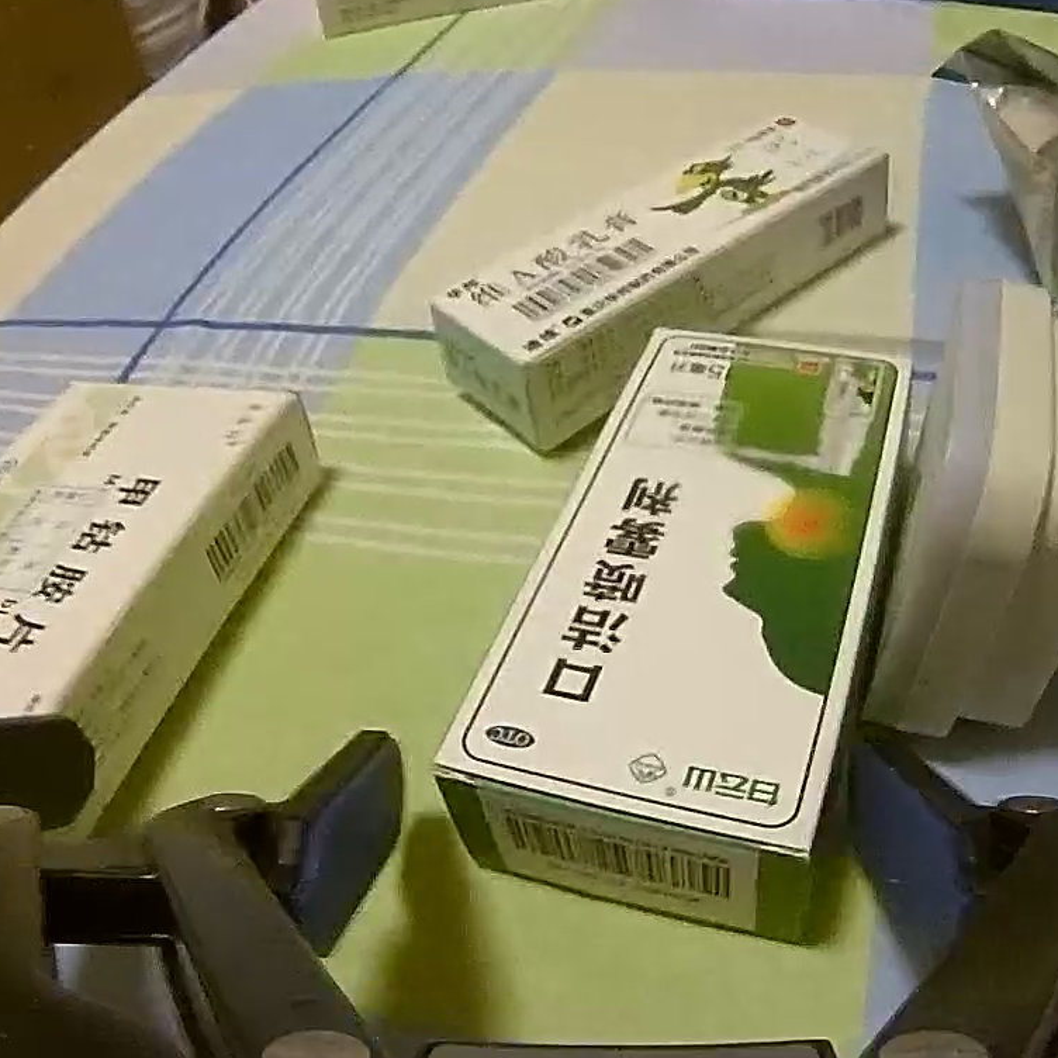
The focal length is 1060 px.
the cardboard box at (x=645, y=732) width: 5.4 cm
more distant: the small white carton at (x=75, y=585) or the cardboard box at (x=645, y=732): the small white carton
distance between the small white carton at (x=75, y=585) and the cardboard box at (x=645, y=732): 11.4 cm
